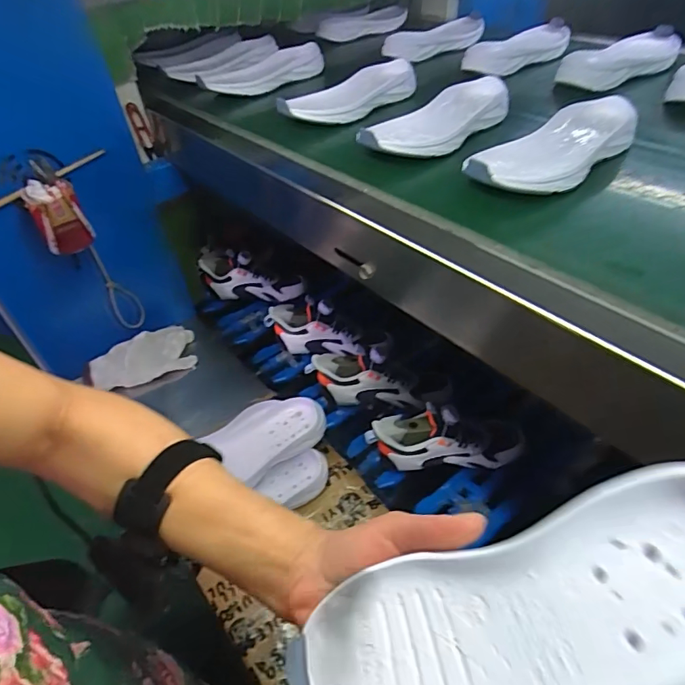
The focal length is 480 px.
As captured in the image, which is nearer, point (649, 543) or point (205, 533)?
point (649, 543)

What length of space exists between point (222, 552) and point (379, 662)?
4.51 inches

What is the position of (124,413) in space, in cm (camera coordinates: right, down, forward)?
(-15.9, 5.2, 34.8)

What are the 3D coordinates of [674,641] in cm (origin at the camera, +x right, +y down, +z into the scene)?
(12.6, 11.4, 18.9)

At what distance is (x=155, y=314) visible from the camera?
989 millimetres

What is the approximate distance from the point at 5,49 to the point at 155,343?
49.3 centimetres

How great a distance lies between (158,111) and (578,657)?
82.8cm

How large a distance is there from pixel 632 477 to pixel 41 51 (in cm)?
88.7

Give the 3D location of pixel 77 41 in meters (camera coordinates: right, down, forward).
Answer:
(-0.377, -0.428, 0.673)

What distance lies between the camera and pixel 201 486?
318 millimetres

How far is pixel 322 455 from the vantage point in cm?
67.9

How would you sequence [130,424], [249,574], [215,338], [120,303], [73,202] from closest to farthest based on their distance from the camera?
[249,574], [130,424], [73,202], [120,303], [215,338]

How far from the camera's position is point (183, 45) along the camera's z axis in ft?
2.974

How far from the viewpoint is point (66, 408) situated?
12.79 inches

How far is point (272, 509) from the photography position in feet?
1.047

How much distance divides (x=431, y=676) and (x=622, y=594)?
0.314ft

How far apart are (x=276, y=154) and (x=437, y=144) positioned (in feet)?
0.632

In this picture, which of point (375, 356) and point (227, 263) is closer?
point (375, 356)

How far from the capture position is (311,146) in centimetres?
62.6

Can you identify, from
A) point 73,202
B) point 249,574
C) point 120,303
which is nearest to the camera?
point 249,574

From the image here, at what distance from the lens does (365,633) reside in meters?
0.254

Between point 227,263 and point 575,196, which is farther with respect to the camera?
point 227,263

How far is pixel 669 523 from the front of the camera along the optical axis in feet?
0.675
